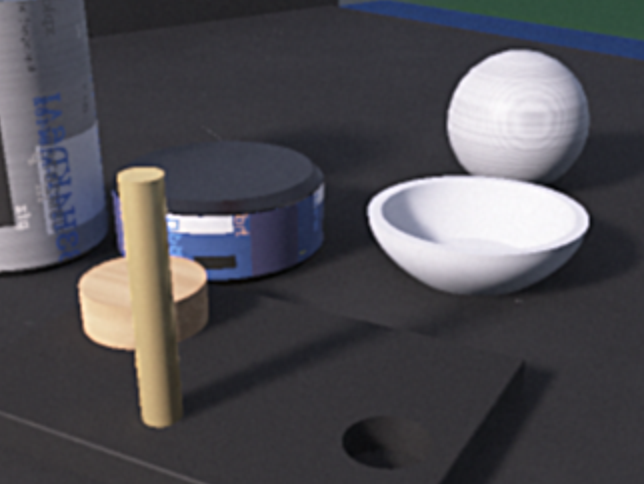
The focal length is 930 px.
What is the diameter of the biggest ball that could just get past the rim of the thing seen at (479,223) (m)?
0.076
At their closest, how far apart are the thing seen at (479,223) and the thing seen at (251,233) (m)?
0.020
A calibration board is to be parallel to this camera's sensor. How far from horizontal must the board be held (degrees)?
67
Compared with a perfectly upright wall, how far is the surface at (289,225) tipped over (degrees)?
0
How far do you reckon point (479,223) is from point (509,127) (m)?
0.052
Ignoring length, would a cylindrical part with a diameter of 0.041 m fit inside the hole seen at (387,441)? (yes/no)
no
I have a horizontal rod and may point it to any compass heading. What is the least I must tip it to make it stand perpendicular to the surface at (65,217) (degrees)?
0
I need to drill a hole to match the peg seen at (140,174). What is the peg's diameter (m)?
0.011
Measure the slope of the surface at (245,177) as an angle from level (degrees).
0
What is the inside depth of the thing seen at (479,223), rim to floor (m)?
0.021
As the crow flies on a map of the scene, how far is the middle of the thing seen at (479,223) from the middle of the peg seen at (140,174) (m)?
0.161
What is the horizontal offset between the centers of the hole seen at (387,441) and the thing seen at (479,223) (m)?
0.142
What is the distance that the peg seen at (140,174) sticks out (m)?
0.070
